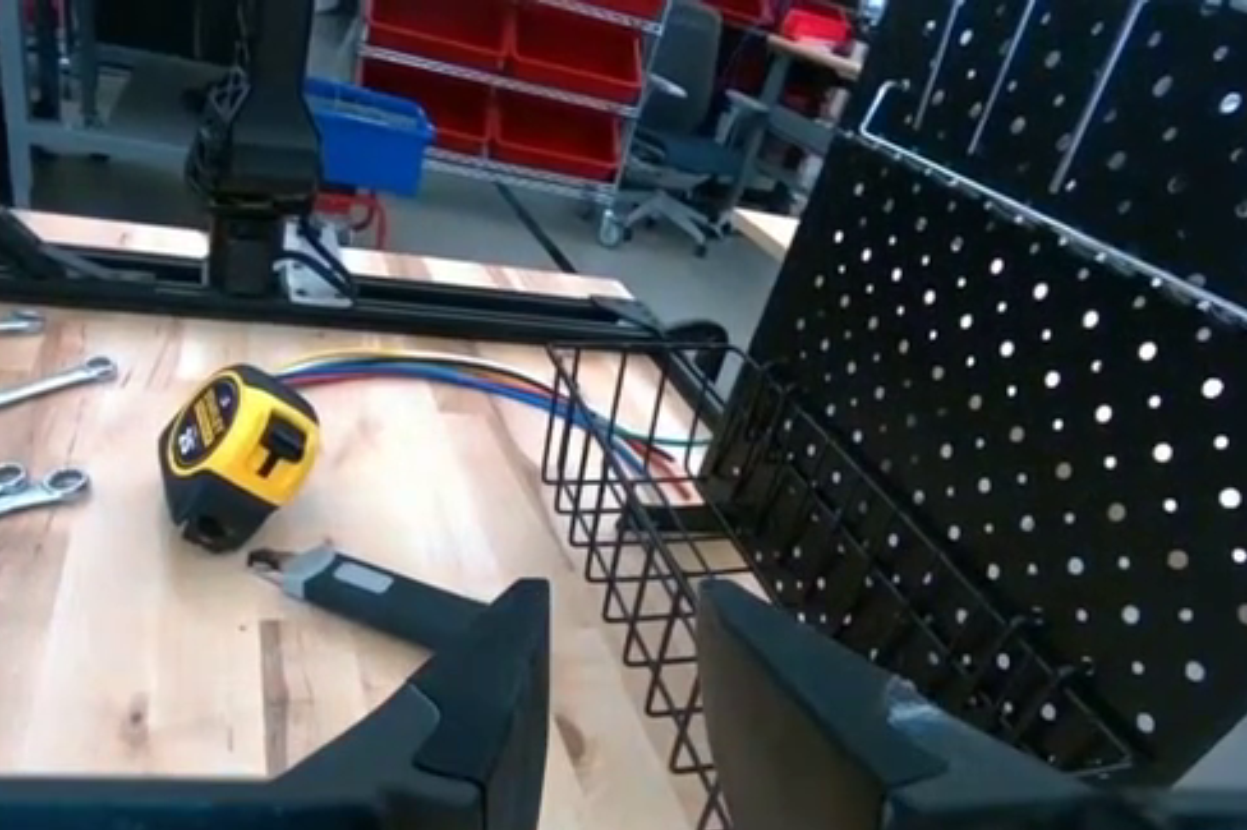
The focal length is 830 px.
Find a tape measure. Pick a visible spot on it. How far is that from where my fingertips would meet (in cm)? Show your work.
Where the fingertips would meet: pixel (622, 605), depth: about 10.9 cm
Tape measure: pixel (241, 437), depth: about 40.8 cm
Ahead = object depth - fingertip depth = 40.8 - 10.9 = 29.9 cm
Right of the fingertips: about -15.9 cm
Down from the fingertips: about -3.2 cm
Distance = sqrt(ahead^2 + right^2 + down^2) = sqrt(29.9^2 + (-15.9)^2 + (-3.2)^2) = 34.0 cm
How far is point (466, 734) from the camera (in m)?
0.064
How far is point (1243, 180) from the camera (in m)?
0.255
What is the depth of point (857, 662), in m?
0.078
